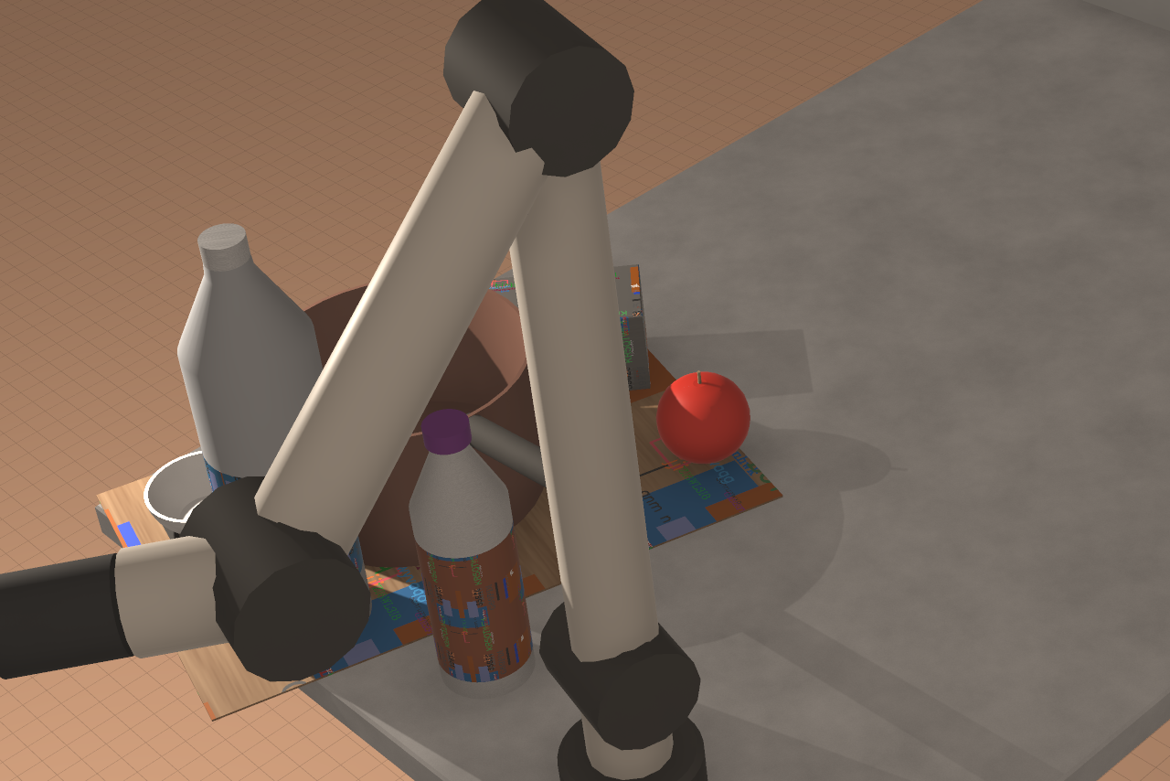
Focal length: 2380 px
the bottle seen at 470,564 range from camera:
1.50 metres
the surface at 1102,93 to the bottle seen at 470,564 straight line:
0.89 metres
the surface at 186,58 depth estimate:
4.05 metres
